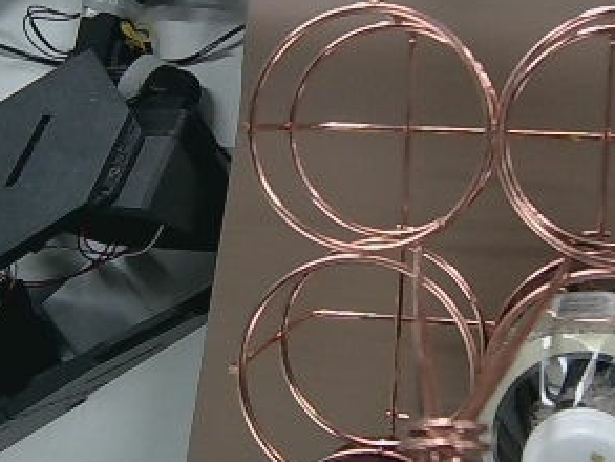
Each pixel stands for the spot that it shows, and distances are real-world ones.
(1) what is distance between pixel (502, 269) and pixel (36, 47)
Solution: Around 36.3 centimeters.
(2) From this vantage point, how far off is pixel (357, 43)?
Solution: Around 53.8 centimeters.
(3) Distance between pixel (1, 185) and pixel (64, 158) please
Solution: Around 3.9 centimeters.
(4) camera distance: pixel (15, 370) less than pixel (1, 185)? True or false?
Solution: False.
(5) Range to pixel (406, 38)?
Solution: Around 53.0 centimeters.
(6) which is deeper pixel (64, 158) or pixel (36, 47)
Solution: Pixel (36, 47).
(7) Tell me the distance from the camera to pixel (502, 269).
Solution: Around 52.0 centimeters.
